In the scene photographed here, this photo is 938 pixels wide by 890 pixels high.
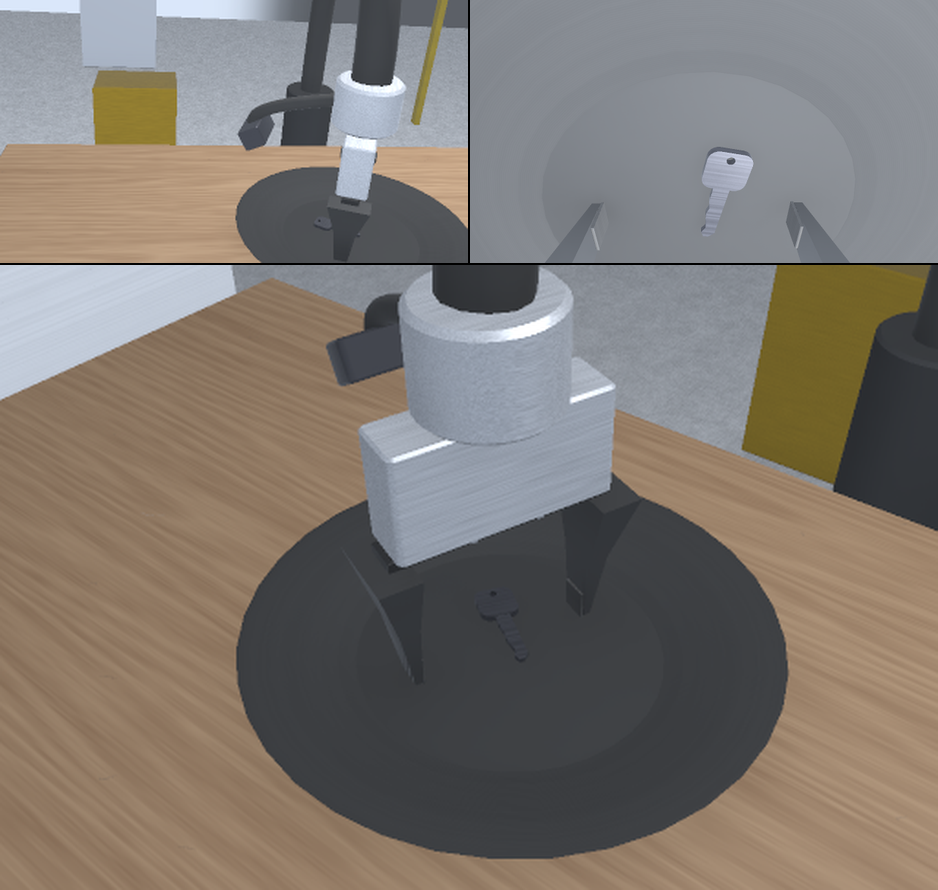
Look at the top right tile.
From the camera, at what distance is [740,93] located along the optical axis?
11.2cm

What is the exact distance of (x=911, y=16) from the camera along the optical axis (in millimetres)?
89

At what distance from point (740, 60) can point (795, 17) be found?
2.3 centimetres

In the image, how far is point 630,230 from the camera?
0.149m

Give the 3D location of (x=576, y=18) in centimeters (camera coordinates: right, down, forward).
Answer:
(-3.9, -3.5, 8.7)

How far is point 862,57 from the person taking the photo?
0.328 ft

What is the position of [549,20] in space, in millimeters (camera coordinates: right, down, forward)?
(-47, -34, 86)

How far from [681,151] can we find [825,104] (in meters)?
0.063

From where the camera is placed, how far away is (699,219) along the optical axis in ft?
0.483

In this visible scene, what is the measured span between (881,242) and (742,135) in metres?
0.105

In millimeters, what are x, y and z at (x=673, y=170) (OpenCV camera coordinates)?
(-14, 18, 130)

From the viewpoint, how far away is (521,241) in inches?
5.62

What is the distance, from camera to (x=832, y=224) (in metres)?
0.155

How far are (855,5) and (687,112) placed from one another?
6.8 cm

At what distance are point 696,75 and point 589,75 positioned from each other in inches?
1.53

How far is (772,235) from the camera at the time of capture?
0.515 ft

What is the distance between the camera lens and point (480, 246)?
5.36 inches
